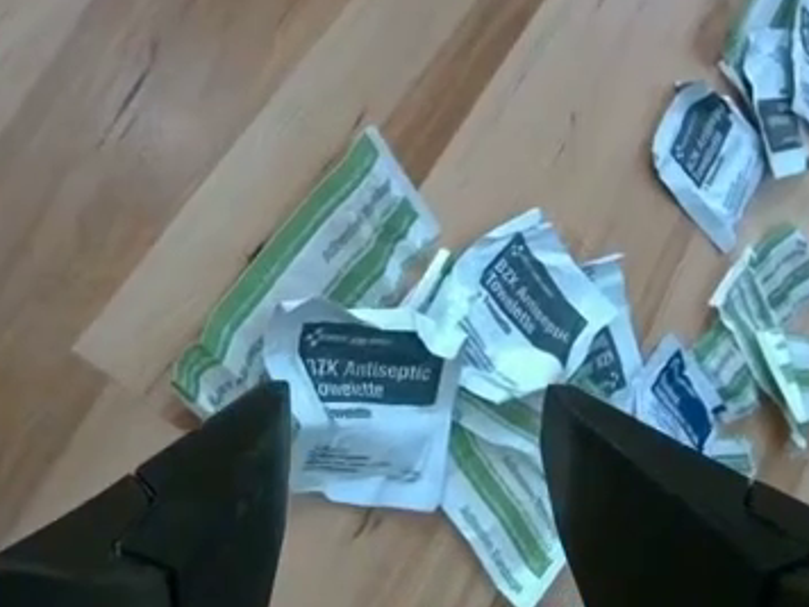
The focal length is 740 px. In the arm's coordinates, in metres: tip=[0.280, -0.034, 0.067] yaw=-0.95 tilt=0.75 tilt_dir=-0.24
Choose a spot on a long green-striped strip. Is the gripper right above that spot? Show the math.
Long green-striped strip: pixel (471, 462)
Spot straight below the gripper: (233, 414)
Error right in the image ≈ 0.065 m
Error up in the image ≈ -0.014 m
Image right, in the arm's axes = (cos(yaw), sin(yaw)) = (cos(-0.95), sin(-0.95)) = (0.582, -0.813)
Image up, in the arm's axes = (-sin(yaw), cos(yaw)) = (0.813, 0.582)
Move = error right × image right + error up × image up = 0.065 × (0.582, -0.813) + (-0.014) × (0.813, 0.582) = (0.026, -0.061) m
Goal = tip + move = (0.280, -0.034) + (0.026, -0.061) = (0.306, -0.095) m
Distance to move = √(0.026² + (-0.061)²) = 0.066 m
Lined up (within 0.02 m)? 0.066 ≥ 0.02, so no
